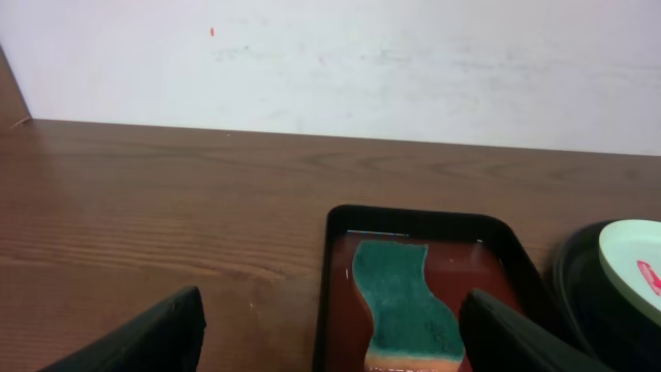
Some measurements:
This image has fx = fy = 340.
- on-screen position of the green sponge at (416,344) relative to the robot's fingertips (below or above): below
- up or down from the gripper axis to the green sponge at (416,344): down
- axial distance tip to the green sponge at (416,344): 9.1 centimeters
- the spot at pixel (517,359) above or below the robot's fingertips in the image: below
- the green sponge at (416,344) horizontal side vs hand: right
